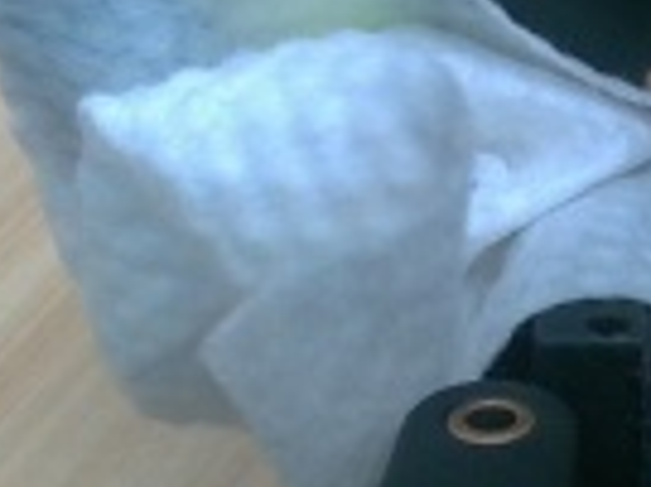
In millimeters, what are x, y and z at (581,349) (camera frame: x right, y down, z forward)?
(18, 8, 73)

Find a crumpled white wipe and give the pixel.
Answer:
(315, 200)

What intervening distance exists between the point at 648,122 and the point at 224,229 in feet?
0.123

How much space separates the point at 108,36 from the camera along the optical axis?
0.092m

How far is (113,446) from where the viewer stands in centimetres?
21.5

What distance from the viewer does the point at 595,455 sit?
0.247ft

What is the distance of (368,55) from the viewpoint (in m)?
0.088

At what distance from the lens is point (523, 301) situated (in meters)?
0.083

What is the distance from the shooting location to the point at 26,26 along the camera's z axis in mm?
92

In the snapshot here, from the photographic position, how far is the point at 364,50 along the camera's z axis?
88 millimetres

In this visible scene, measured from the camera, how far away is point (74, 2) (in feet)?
0.296

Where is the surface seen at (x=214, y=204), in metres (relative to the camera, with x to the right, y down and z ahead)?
(-0.009, -0.003, 0.092)
